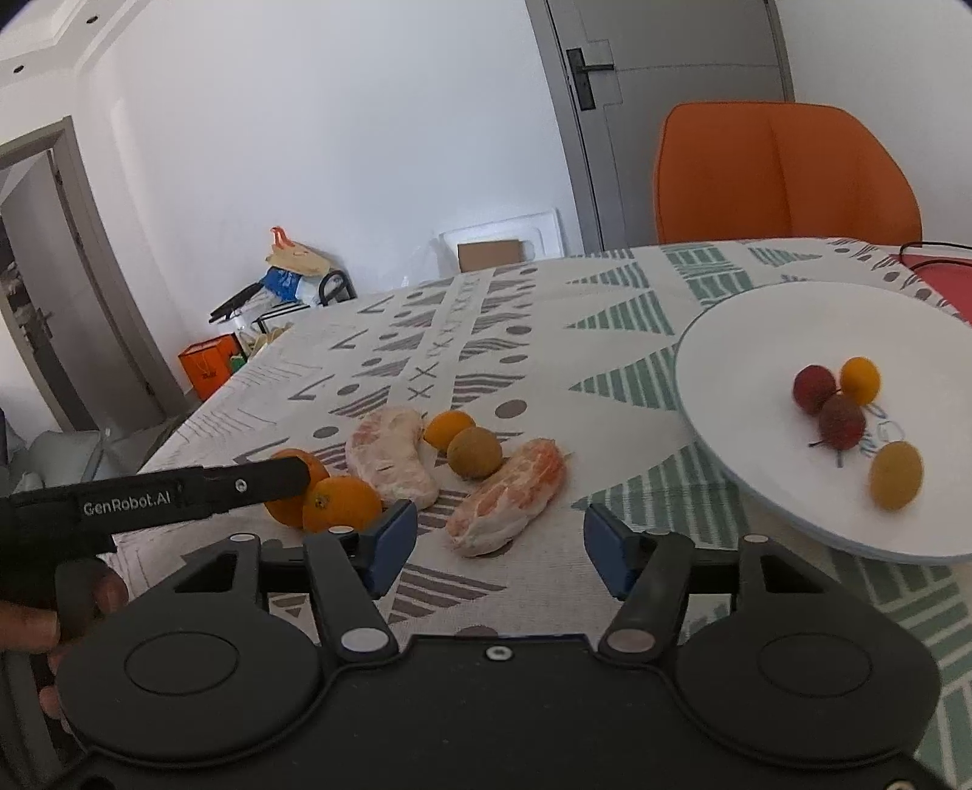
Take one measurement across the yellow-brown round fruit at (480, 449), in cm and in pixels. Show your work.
Actual size ~ 2.7 cm
Opposite edges: (452, 470), (496, 438)
Apparent size = sqrt((496 - 452)**2 + (470 - 438)**2) = 54 px
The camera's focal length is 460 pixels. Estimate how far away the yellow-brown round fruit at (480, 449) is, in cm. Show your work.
Distance from the camera = focal length * actual size / apparent size = 460 * 2.7 / 54 = 23.0 cm
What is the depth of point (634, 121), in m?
1.287
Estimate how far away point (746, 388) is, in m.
0.203
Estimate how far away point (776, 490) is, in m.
0.129
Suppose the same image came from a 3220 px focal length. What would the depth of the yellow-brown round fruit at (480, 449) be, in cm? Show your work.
Distance from the camera = focal length * actual size / apparent size = 3220 * 2.7 / 54 = 161.0 cm
